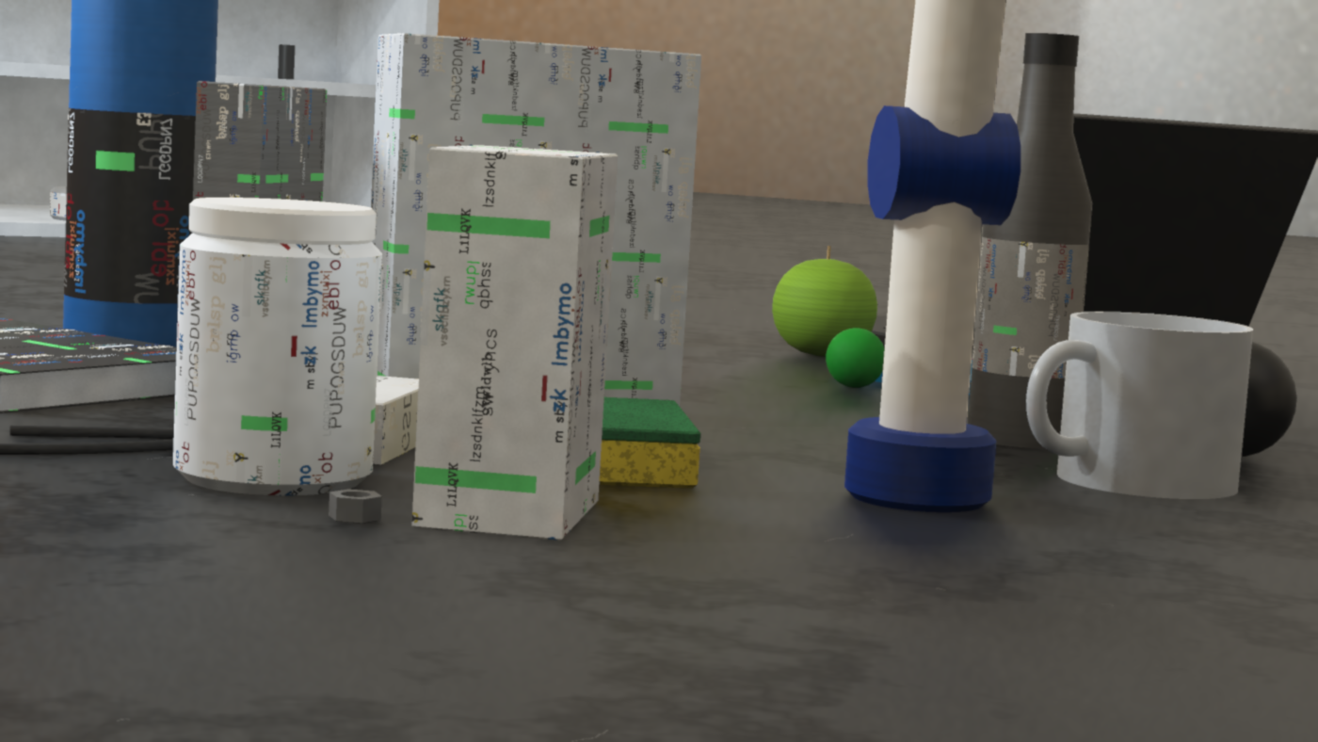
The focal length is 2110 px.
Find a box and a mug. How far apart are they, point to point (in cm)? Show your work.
Box: pixel (513, 339), depth ≈ 85.1 cm
Mug: pixel (1147, 404), depth ≈ 104.5 cm
Offset across the image ≈ 30.1 cm
Depth offset = 104.5 - 85.1 = 19.4 cm
Distance = sqrt(offset across the image^2 + depth offset^2) = sqrt(30.1^2 + 19.4^2) = 35.8 cm
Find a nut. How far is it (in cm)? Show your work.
Location: (355, 506)
Opposite edges: (330, 505), (380, 507)
Apparent size = sqrt((380 - 330)^2 + (507 - 505)^2) = 50 px
Actual size ≈ 2.1 cm
Depth = focal length * actual size / apparent size = 2110 * 2.1 / 50 = 88.6 cm
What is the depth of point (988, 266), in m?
1.19
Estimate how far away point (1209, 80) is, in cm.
432.6
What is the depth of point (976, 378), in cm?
120.5
